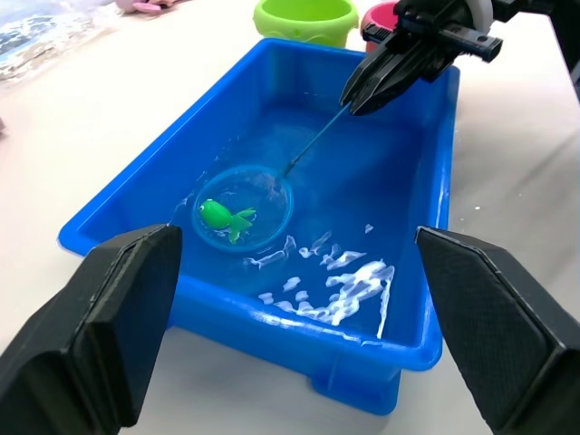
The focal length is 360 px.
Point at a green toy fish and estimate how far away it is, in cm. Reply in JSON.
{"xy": [218, 217], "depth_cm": 25.7}
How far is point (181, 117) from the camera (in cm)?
27.6
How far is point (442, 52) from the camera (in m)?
0.25
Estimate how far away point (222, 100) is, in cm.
31.0
